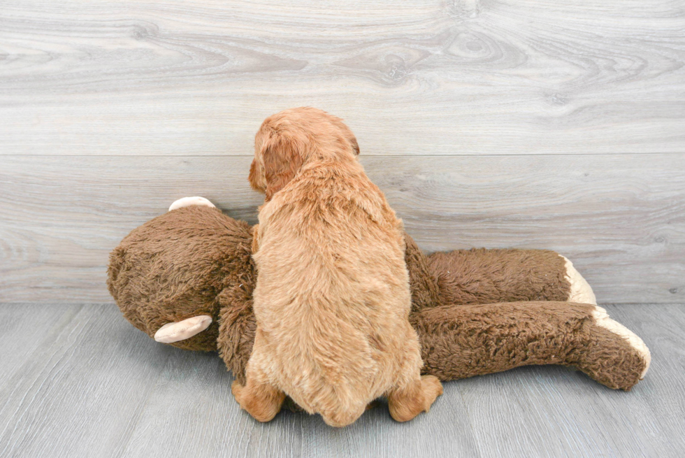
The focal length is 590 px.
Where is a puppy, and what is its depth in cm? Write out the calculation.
Location: (327, 281)
Edge pixels: (302, 108), (349, 421)
Size in pixels = √((349 - 302)² + (421 - 108)²) = 317 px
Actual size ≈ 30.7 cm
Distance = focal length · actual size / size in pixels = 590 · 30.7 / 317 = 57.1 cm
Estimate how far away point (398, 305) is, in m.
0.585
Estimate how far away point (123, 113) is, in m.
0.723
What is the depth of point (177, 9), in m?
0.684
